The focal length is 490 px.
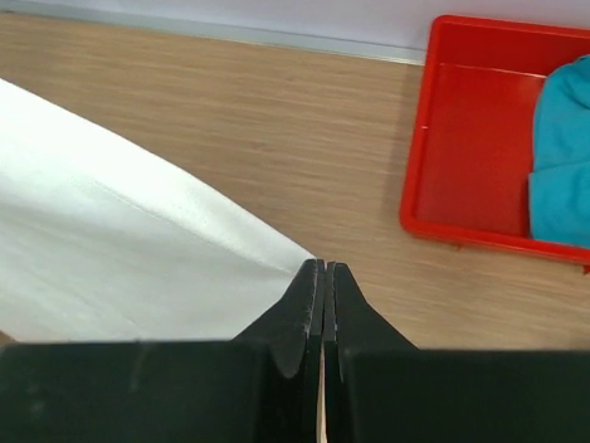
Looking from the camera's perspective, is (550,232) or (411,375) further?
(550,232)

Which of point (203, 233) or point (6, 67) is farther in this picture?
point (6, 67)

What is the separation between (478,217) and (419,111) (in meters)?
0.147

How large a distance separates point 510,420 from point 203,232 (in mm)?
136

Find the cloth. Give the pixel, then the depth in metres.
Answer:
(94, 228), 0.182 metres

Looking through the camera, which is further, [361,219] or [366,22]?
[366,22]

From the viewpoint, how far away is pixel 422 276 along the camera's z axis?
1.886ft

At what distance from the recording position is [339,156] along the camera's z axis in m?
0.643

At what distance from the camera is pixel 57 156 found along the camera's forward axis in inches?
6.62

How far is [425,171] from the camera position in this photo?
61.2 cm

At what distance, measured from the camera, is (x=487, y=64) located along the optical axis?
0.639m

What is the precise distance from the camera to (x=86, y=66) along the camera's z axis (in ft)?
2.473

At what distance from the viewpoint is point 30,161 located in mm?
172

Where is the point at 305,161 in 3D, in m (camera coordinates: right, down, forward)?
(0.014, -0.079, 0.648)

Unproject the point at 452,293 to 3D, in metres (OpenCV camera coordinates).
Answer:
(0.183, 0.084, 0.562)

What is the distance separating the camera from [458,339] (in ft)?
1.779

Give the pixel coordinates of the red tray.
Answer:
(471, 152)

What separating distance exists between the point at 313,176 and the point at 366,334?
0.557m
